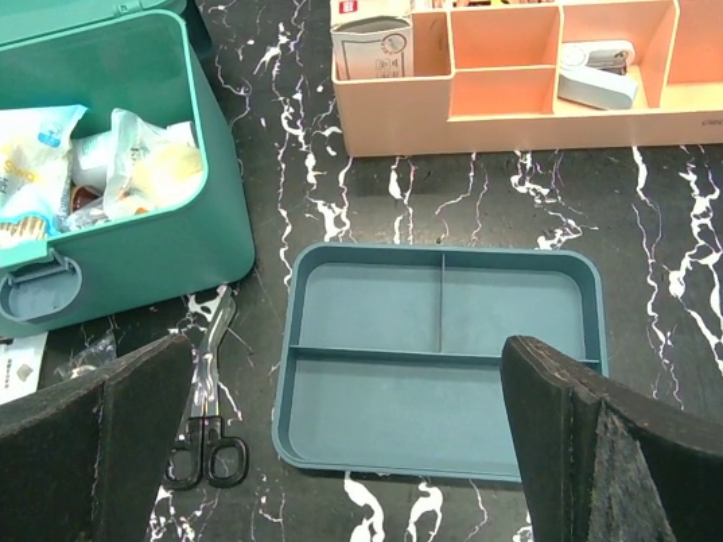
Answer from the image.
Input: Which is further off, the point at [315, 480] or the small latch located at [38, 289]?
(1) the small latch located at [38, 289]
(2) the point at [315, 480]
Output: (2) the point at [315, 480]
Input: the camera and the point at [276, 390] more than 0.2 m apart?
(1) No
(2) Yes
Output: (2) Yes
Input: Range to the point at [203, 211]?
(1) 0.316 m
(2) 0.668 m
Output: (1) 0.316 m
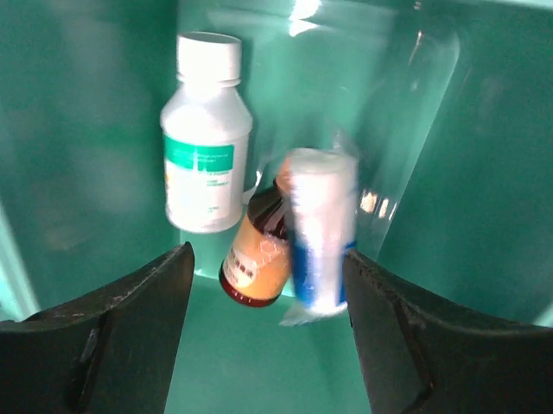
Input: Which is further off, the point at [394, 361] or the white bottle located at [206, 138]?
(1) the white bottle located at [206, 138]
(2) the point at [394, 361]
Output: (1) the white bottle located at [206, 138]
Input: the camera and the amber bottle located at [255, 259] more than 0.09 m apart?
(1) No
(2) Yes
Output: (2) Yes
Input: Range to the blurred wrapped roll located at [320, 233]?
(1) 0.238 m
(2) 0.144 m
Output: (2) 0.144 m
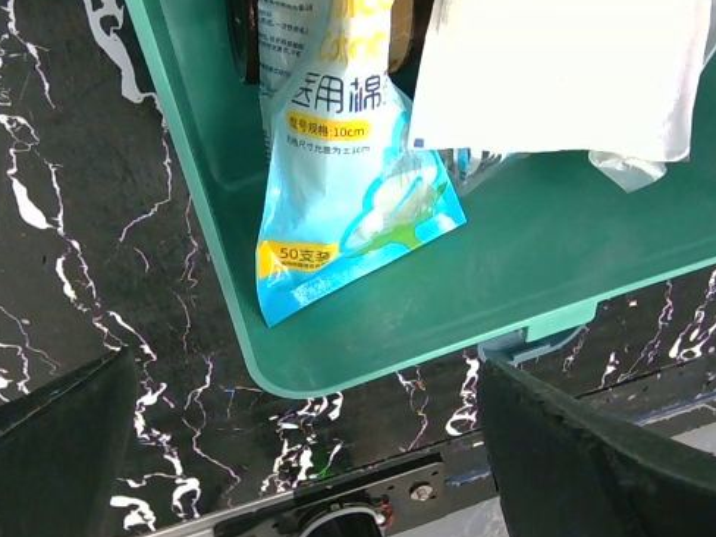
Input: Which is further off, the point at [517, 280] or the white pouch located at [556, 38]?
(1) the white pouch located at [556, 38]
(2) the point at [517, 280]
Output: (2) the point at [517, 280]
Input: the camera and the blue-and-white packet located at [344, 156] more than 0.1 m apart?
(1) No
(2) Yes
Output: (2) Yes
Input: Range to the point at [59, 85]?
(1) 0.047 m
(2) 0.101 m
(3) 0.218 m
Output: (3) 0.218 m
